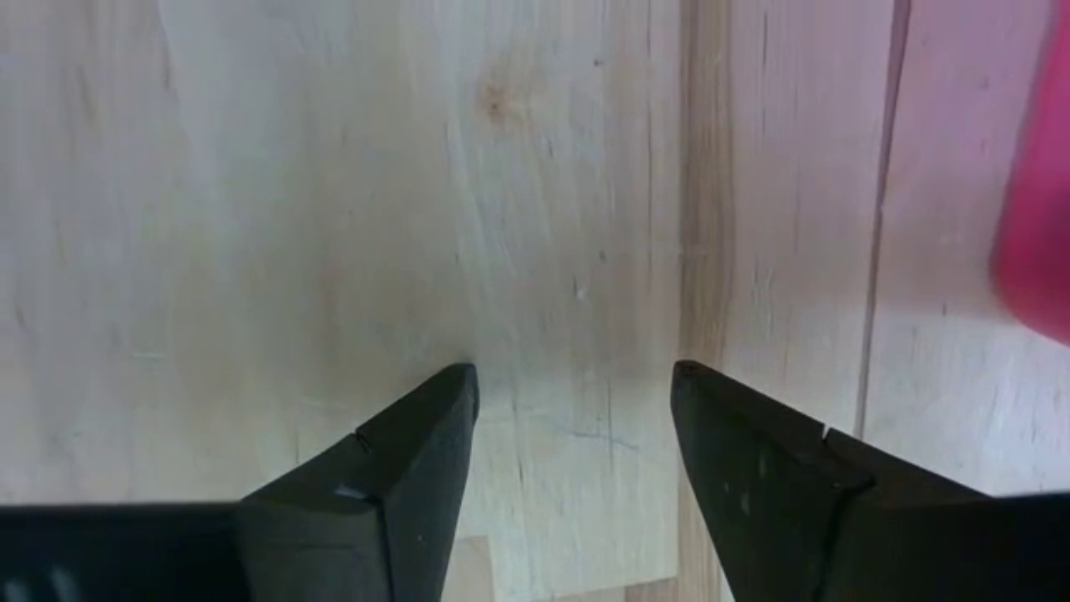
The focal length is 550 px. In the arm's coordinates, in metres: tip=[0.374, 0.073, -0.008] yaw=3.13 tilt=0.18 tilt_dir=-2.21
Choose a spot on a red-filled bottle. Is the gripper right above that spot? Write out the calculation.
Red-filled bottle: at (1030, 260)
Going straight down, the gripper lands at: (583, 388)
Error right in the image ≈ 0.096 m
Error up in the image ≈ 0.026 m
Image right, in the arm's axes = (cos(yaw), sin(yaw)) = (cos(3.13), sin(3.13)) = (-1.000, 0.012)
Image up, in the arm's axes = (-sin(yaw), cos(yaw)) = (-0.012, -1.000)
Move = error right * image right + error up * image up = 0.096 * (-1.000, 0.012) + 0.026 * (-0.012, -1.000) = (-0.096, -0.025) m
Target = tip + move = (0.374, 0.073) + (-0.096, -0.025) = (0.278, 0.048) m
Distance to move = sqrt((-0.096)^2 + (-0.025)^2) = 0.099 m
Lined up (within 0.02 m)? 0.099 >= 0.02, so no
